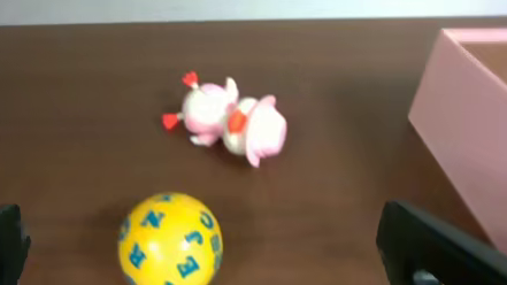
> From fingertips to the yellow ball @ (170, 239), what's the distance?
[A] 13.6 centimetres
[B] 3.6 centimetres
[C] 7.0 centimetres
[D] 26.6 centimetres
[A] 13.6 centimetres
